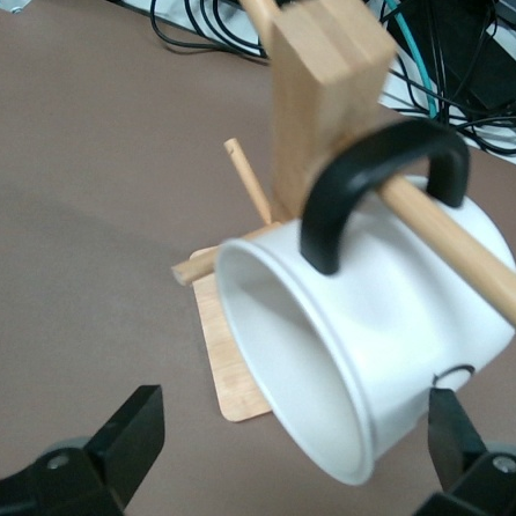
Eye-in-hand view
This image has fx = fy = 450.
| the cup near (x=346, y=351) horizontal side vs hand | right |
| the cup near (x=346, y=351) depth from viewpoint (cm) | 13.1 |
